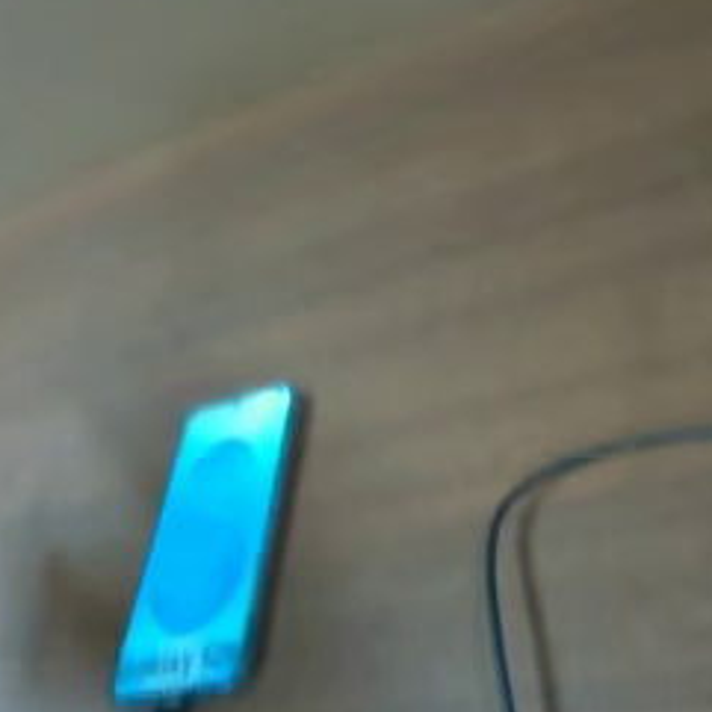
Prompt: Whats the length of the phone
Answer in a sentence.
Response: Taking its longest dimension, the phone measures about 14.7 centimeters.

